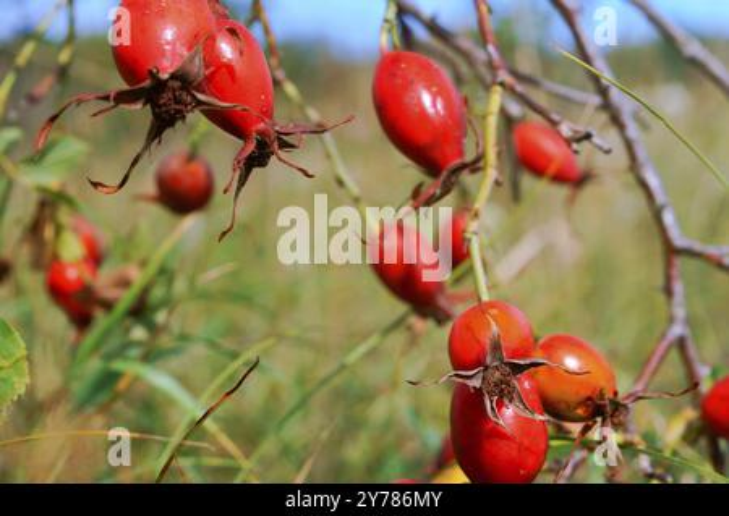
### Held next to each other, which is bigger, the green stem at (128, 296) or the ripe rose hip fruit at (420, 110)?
green stem

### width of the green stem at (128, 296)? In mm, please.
3

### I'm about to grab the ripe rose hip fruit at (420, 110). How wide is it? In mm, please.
15

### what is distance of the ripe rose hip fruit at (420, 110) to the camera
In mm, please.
267

